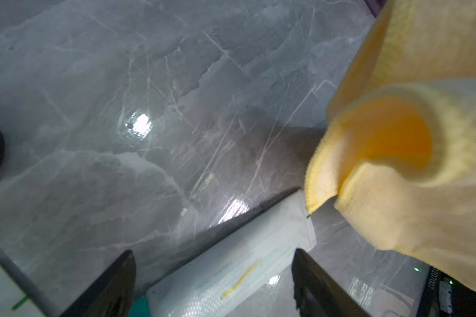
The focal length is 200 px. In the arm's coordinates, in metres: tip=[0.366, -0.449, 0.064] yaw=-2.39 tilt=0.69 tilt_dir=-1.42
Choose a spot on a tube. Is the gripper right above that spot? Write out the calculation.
Tube: pixel (232, 270)
Going straight down, the gripper lands at: (189, 233)
Offset right in the picture ≈ 0.023 m
Offset up in the picture ≈ -0.019 m
Picture right, in the arm's axes = (cos(yaw), sin(yaw)) = (cos(-2.39), sin(-2.39)) = (-0.731, -0.683)
Picture up, in the arm's axes = (-sin(yaw), cos(yaw)) = (0.683, -0.731)
Move = offset right * picture right + offset up * picture up = 0.023 * (-0.731, -0.683) + (-0.019) * (0.683, -0.731) = (-0.030, -0.002) m
Goal = tip + move = (0.366, -0.449) + (-0.030, -0.002) = (0.336, -0.451) m
Length of the move = sqrt((-0.030)^2 + (-0.002)^2) = 0.030 m
Lined up (within 0.02 m)? 0.030 >= 0.02, so no
